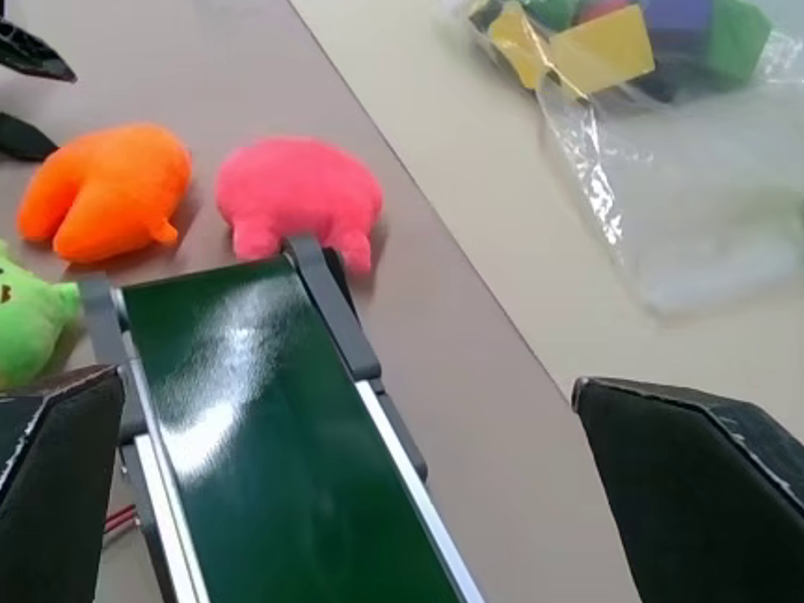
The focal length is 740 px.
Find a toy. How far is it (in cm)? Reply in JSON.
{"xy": [107, 192], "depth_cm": 40.8}
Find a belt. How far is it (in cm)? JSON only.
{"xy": [274, 468], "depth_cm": 28.7}
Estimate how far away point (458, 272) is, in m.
0.44
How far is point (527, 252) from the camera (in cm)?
45.4
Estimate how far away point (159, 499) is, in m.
0.27
